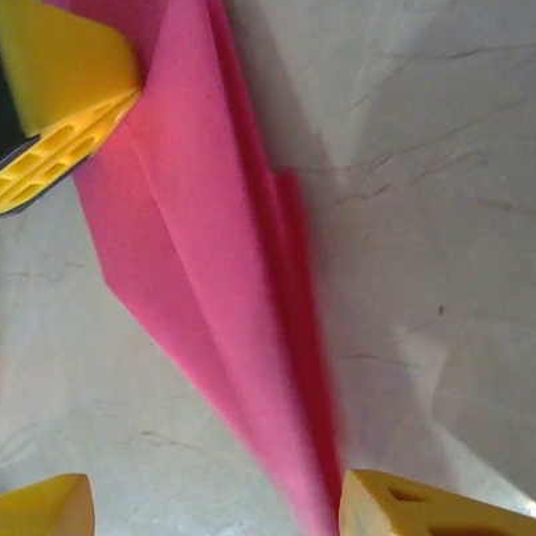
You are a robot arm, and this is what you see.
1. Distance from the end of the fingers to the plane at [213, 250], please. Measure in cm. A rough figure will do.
7 centimeters.
